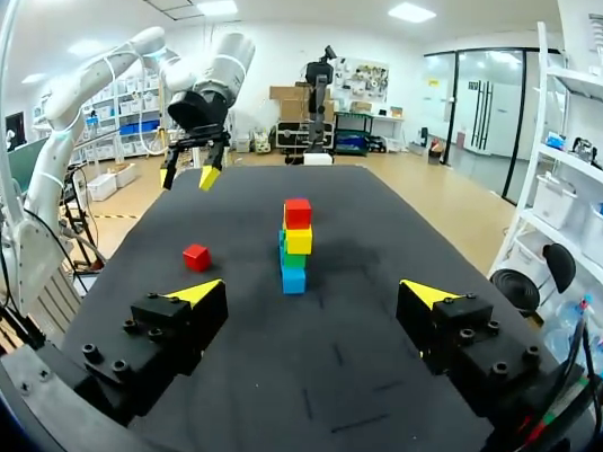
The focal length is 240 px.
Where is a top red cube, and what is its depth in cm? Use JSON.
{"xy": [296, 207], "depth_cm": 29.7}
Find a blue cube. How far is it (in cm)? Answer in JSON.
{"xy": [294, 276], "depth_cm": 30.7}
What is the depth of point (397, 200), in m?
0.634
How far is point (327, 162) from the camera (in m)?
2.622
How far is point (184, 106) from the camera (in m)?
0.318
